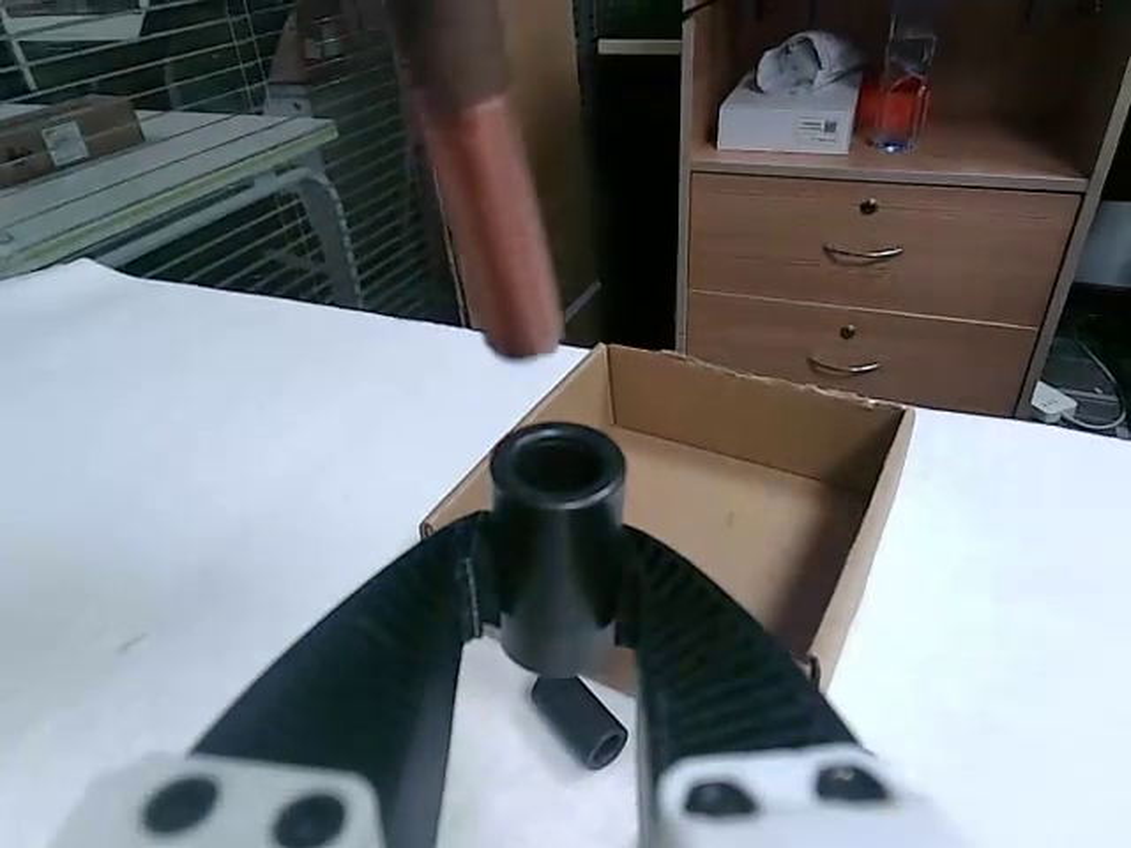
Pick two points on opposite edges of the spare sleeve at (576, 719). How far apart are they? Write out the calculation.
Physical size ≈ 1.9 cm
Edge pixels: (557, 737), (598, 699)
Size in the image = √((598 - 557)² + (737 - 699)²) = 56 px
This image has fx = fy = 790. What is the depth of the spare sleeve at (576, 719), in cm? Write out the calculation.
Depth = focal length × physical size / size in the image = 790 × 1.9 / 56 = 26.8 cm
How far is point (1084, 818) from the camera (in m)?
0.250
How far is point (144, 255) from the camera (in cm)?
91.8
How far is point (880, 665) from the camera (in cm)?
30.2
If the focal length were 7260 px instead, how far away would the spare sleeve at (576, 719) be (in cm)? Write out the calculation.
Depth = focal length × physical size / size in the image = 7260 × 1.9 / 56 = 246.3 cm
